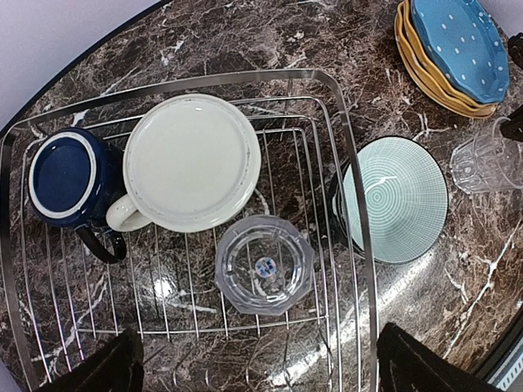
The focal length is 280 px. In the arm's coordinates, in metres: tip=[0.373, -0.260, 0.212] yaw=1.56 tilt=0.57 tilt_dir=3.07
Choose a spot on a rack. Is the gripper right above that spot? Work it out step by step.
Rack: pixel (71, 301)
Spot straight below the gripper: (255, 300)
Offset right in the image ≈ -0.224 m
Offset up in the image ≈ -0.041 m
Image right, in the arm's axes = (cos(yaw), sin(yaw)) = (cos(1.56), sin(1.56)) = (0.011, 1.000)
Image up, in the arm's axes = (-sin(yaw), cos(yaw)) = (-1.000, 0.011)
Move = offset right × image right + offset up × image up = -0.224 × (0.011, 1.000) + (-0.041) × (-1.000, 0.011) = (0.039, -0.224) m
Target = tip + move = (0.373, -0.260) + (0.039, -0.224) = (0.412, -0.484) m
Distance to move = √(0.039² + (-0.224)²) = 0.227 m
Lined up (within 0.02 m)? 0.227 ≥ 0.02, so no
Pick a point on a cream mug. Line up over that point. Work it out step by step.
Cream mug: pixel (193, 155)
Spot straight below the gripper: (255, 300)
Offset right in the image ≈ -0.041 m
Offset up in the image ≈ 0.098 m
Image right, in the arm's axes = (cos(yaw), sin(yaw)) = (cos(1.56), sin(1.56)) = (0.011, 1.000)
Image up, in the arm's axes = (-sin(yaw), cos(yaw)) = (-1.000, 0.011)
Move = offset right × image right + offset up × image up = -0.041 × (0.011, 1.000) + 0.098 × (-1.000, 0.011) = (-0.098, -0.040) m
Target = tip + move = (0.373, -0.260) + (-0.098, -0.040) = (0.275, -0.300) m
Distance to move = √((-0.098)² + (-0.040)²) = 0.106 m
Already lined up (within 0.02 m)? 0.106 ≥ 0.02, so no
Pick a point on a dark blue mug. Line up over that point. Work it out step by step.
Dark blue mug: pixel (75, 171)
Spot straight below the gripper: (255, 300)
Offset right in the image ≈ -0.137 m
Offset up in the image ≈ 0.090 m
Image right, in the arm's axes = (cos(yaw), sin(yaw)) = (cos(1.56), sin(1.56)) = (0.011, 1.000)
Image up, in the arm's axes = (-sin(yaw), cos(yaw)) = (-1.000, 0.011)
Move = offset right × image right + offset up × image up = -0.137 × (0.011, 1.000) + 0.090 × (-1.000, 0.011) = (-0.092, -0.136) m
Target = tip + move = (0.373, -0.260) + (-0.092, -0.136) = (0.281, -0.396) m
Distance to move = √((-0.092)² + (-0.136)²) = 0.164 m
Already lined up (within 0.02 m)? 0.164 ≥ 0.02, so no
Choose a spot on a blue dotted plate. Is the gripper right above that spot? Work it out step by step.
Blue dotted plate: pixel (458, 34)
Spot straight below the gripper: (255, 300)
Offset right in the image ≈ 0.275 m
Offset up in the image ≈ 0.289 m
Image right, in the arm's axes = (cos(yaw), sin(yaw)) = (cos(1.56), sin(1.56)) = (0.011, 1.000)
Image up, in the arm's axes = (-sin(yaw), cos(yaw)) = (-1.000, 0.011)
Move = offset right × image right + offset up × image up = 0.275 × (0.011, 1.000) + 0.289 × (-1.000, 0.011) = (-0.286, 0.278) m
Target = tip + move = (0.373, -0.260) + (-0.286, 0.278) = (0.087, 0.018) m
Distance to move = √((-0.286)² + 0.278²) = 0.399 m
Lined up (within 0.02 m)? 0.399 ≥ 0.02, so no
